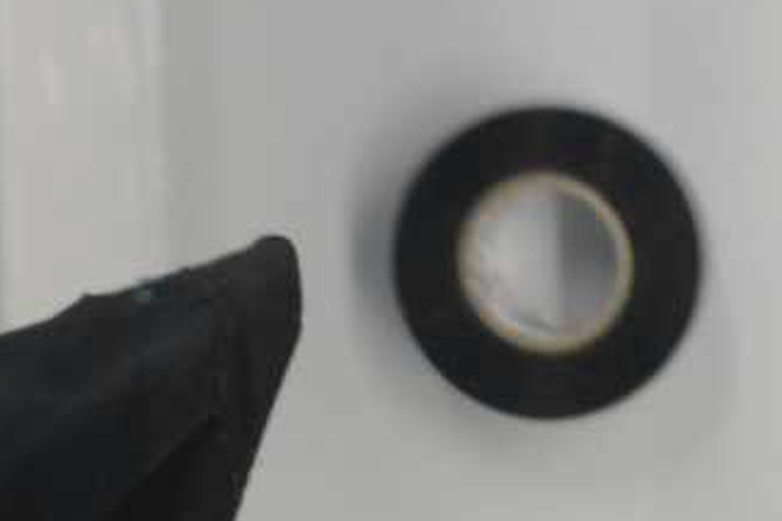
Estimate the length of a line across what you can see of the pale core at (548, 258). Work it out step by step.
Actual size ~ 3.5 cm
Edge pixels: (471, 297), (616, 225)
Size in pixels = sqrt((616 - 471)**2 + (297 - 225)**2) = 162 px
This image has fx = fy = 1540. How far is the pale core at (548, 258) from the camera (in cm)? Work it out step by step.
Distance from the camera = focal length * actual size / size in pixels = 1540 * 3.5 / 162 = 33.3 cm
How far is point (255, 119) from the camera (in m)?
0.350
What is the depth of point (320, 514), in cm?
35.3
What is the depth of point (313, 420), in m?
0.352
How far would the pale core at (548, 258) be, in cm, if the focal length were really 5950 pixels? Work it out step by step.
Distance from the camera = focal length * actual size / size in pixels = 5950 * 3.5 / 162 = 128.5 cm
